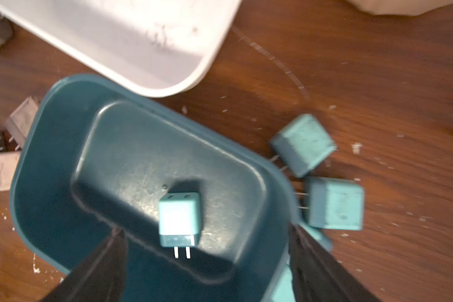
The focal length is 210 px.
<question>How far in front of the end effector tip, along its axis, is the teal plug at pixel (180,212)?
A. 13.1 cm B. 8.3 cm</question>
<answer>B</answer>
<question>which way to nudge the arm for the teal plug at pixel (180,212), left or right
A. right B. left</question>
<answer>B</answer>
